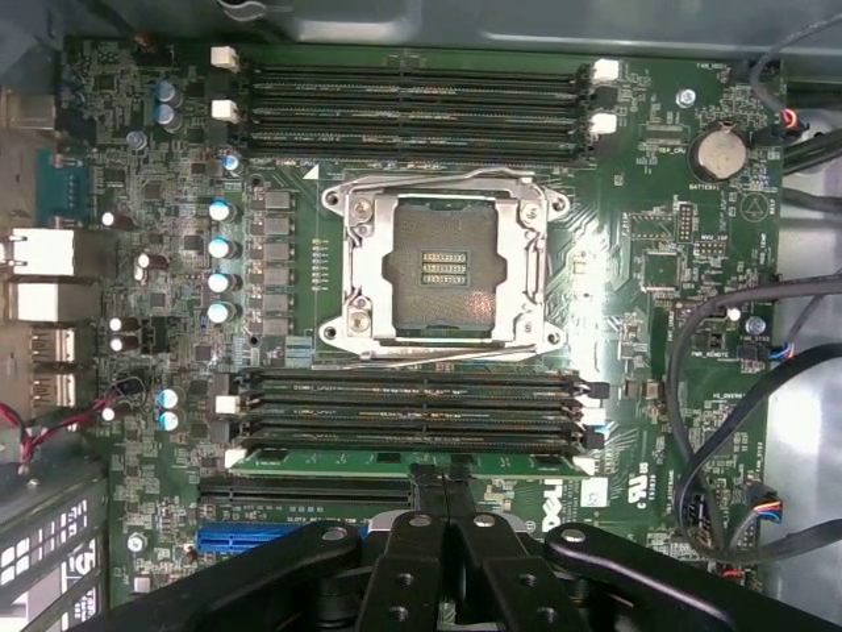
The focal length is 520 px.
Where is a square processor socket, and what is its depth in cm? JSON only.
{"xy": [445, 262], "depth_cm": 21.7}
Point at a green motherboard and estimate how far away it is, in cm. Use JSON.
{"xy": [667, 224], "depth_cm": 22.0}
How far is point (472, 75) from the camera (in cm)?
21.2
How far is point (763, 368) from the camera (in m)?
0.222
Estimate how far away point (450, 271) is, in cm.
21.7
